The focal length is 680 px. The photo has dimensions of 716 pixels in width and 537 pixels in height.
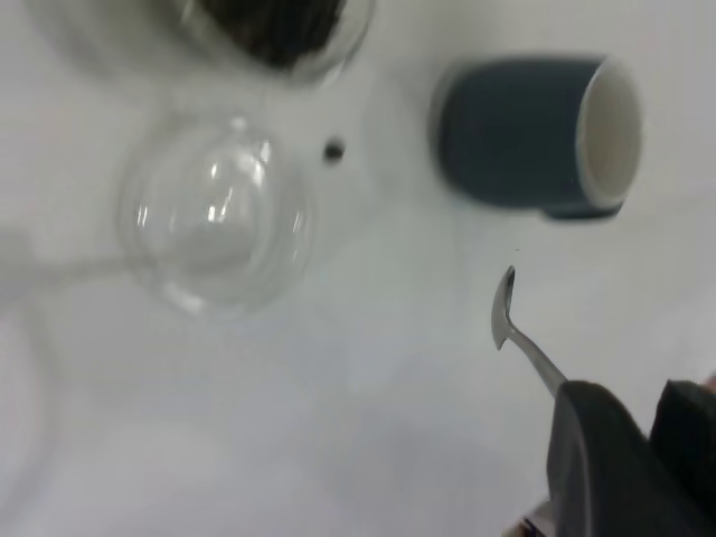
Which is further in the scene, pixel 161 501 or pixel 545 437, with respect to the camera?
pixel 545 437

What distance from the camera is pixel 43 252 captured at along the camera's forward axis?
0.835 feet

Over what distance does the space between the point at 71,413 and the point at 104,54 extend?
138 mm

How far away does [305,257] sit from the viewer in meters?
0.345

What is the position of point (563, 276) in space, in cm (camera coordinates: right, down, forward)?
(15.3, 0.0, 53.2)

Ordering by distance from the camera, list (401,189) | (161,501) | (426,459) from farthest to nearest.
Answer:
(426,459) → (401,189) → (161,501)

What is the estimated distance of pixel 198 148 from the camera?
296 millimetres

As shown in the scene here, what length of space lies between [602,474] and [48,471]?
0.763ft

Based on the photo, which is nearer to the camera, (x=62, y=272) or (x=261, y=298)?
(x=62, y=272)

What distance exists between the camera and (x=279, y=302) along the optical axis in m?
0.335

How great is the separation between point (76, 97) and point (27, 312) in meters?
0.082

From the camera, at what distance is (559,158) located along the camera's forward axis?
0.340m

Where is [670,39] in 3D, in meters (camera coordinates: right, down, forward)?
(0.273, -0.212, 0.619)

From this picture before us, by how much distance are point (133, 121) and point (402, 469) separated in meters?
0.255

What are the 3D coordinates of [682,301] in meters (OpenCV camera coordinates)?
(0.326, 0.026, 0.711)

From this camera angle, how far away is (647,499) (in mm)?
88

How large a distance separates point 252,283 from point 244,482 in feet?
0.317

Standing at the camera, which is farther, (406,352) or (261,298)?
(406,352)

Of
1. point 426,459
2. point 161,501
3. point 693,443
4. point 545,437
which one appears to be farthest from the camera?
point 545,437

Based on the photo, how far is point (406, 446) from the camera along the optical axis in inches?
16.41

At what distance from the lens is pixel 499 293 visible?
1.551ft

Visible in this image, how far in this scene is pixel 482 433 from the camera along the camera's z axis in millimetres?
475

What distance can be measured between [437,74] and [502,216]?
113 mm
